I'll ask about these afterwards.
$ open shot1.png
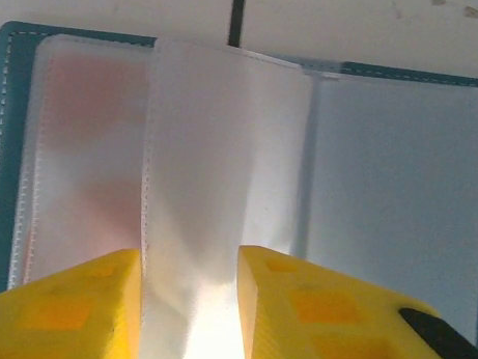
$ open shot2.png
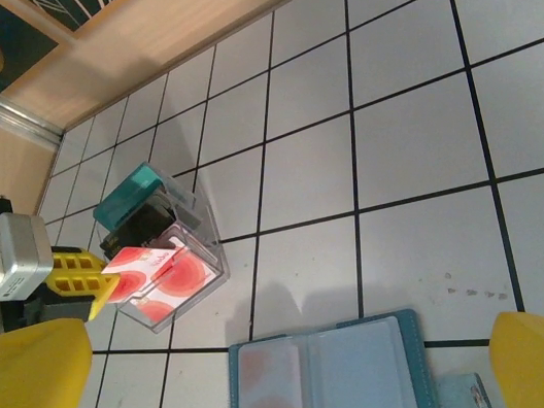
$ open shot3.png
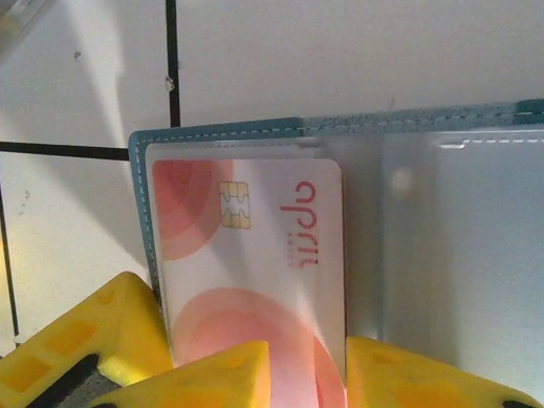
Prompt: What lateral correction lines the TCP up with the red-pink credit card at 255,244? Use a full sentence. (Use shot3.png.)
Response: Measured sideways from the fingers, the position of the red-pink credit card at 255,244 is 12 mm to the left.

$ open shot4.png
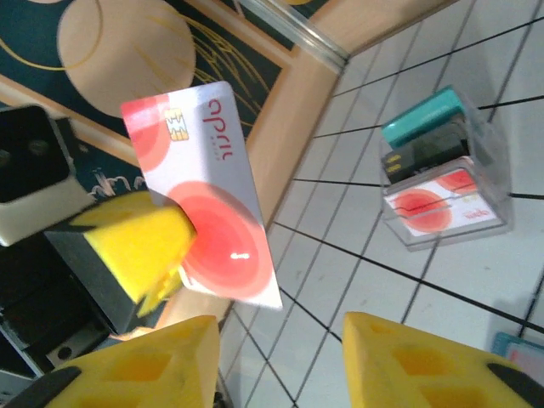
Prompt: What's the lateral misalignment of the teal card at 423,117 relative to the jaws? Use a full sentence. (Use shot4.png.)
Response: Seen from the wrist camera, the teal card at 423,117 is offset from the fingertips by 147 mm to the right.

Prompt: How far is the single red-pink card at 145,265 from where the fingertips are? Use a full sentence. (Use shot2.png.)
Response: Distance from the claw tips to the single red-pink card at 145,265 is estimated at 283 mm.

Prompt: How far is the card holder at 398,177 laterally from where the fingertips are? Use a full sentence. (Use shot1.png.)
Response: To be in line with the card holder at 398,177, the fingertips should slide 66 mm to the right.

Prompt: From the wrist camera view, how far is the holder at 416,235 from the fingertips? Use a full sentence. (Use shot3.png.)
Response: Measured from the fingertips, the holder at 416,235 is 37 mm away.

